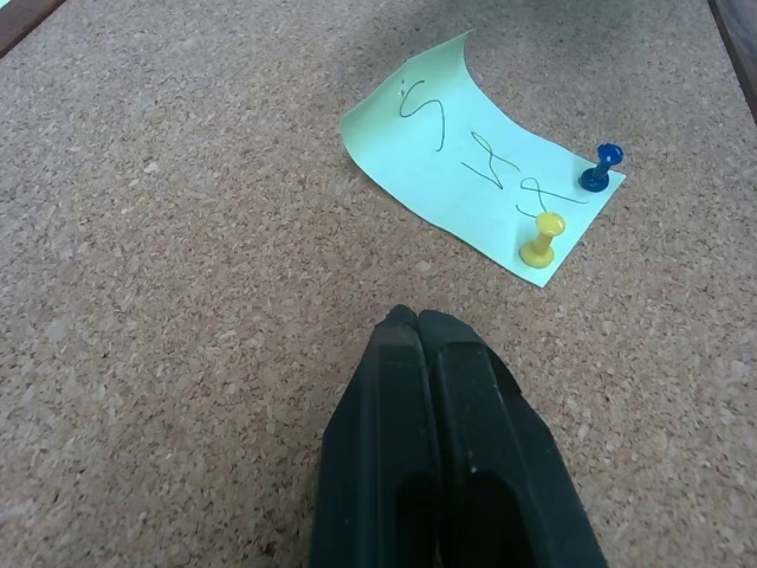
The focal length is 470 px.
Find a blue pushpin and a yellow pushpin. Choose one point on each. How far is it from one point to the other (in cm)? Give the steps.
Blue pushpin: at (602, 166), depth ≈ 12.5 cm
Yellow pushpin: at (541, 240), depth ≈ 11.1 cm
Gap in the image plane ≈ 3.0 cm
Depth gap = 12.5 - 11.1 = 1.4 cm
Straight-line distance = √(gap in the image plane² + depth gap²) = √(3.0² + 1.4²) = 3.3 cm
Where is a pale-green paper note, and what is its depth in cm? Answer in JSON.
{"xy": [473, 166], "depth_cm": 13.8}
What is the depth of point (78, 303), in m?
0.111
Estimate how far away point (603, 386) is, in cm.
10.1
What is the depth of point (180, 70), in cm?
16.3
